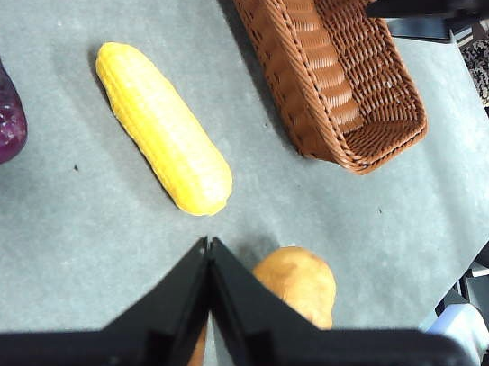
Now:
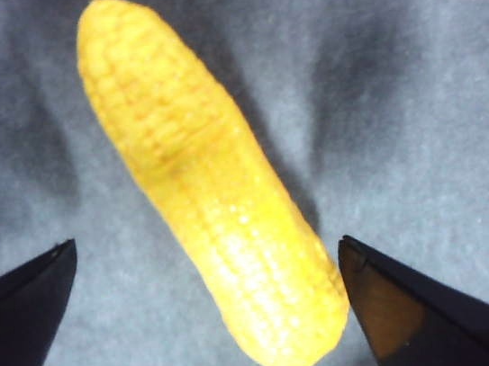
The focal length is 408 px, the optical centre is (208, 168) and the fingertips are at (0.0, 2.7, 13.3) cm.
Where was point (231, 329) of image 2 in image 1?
[174, 193]
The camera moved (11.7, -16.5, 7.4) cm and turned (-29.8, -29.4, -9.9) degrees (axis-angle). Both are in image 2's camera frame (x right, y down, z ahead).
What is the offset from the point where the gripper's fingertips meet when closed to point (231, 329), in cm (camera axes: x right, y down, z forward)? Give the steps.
Match in image 1: (174, 193)
Lens distortion: small
With the camera's turn undone = (174, 193) rotated by (29.8, 29.4, 9.9) degrees = (427, -34)
Shift in y = -34 - 329 = -363 px
Pixels from centre = -34 - 168 = -202 px
Depth = (focal length · move down - pixels from centre · move ahead) / shift = (408 · (-16.5) - (-202) · 7.4) / (-363) = (-6732 - (-1494.8)) / (-363) = -5237.2 / (-363) = 14.4 cm
Right of the camera = (x - centre x) · depth / focal length = (231 - 208) · 14.4 / 408 = 0.8 cm
Down from the camera = (y - centre y) · depth / focal length = (329 - 168) · 14.4 / 408 = 5.7 cm
From the fingertips = (right, down, depth) - fingertips = (0.8, 5.7, 14.4) - (0.0, 2.7, 13.3) = (0.8, 3.0, 1.1) cm
Between the fingers? no
